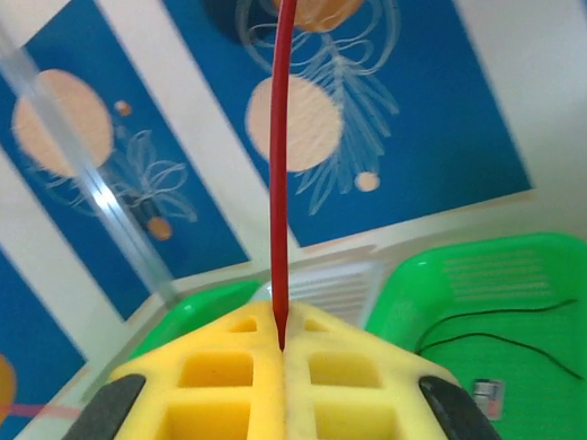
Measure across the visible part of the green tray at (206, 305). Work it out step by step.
True size ≈ 25.6 cm
Edges: (149, 333), (258, 281)
Apparent size = √((258 - 149)² + (333 - 281)²) = 121 px
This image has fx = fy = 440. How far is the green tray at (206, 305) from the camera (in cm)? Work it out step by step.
Distance from the camera = focal length × true size / apparent size = 440 × 25.6 / 121 = 93.1 cm
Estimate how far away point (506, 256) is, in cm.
60.5
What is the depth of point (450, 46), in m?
0.596
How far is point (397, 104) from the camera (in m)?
0.661
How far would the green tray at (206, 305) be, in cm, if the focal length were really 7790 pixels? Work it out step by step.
Distance from the camera = focal length × true size / apparent size = 7790 × 25.6 / 121 = 1648.1 cm
